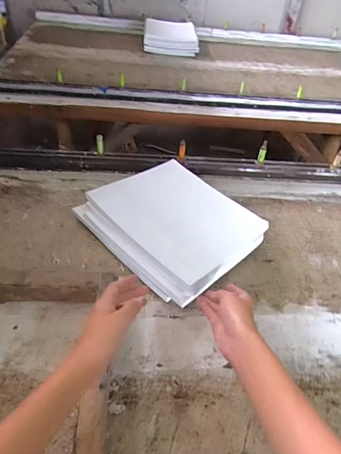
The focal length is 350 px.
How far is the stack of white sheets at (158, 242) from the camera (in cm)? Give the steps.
Endpoints: (89, 190), (198, 297)
Actual span: about 28.7 cm
Apparent span = sqrt((198 - 89)^2 + (297 - 190)^2) = 153 px
Depth = focal length * actual span / apparent span = 350 * 28.7 / 153 = 65.7 cm
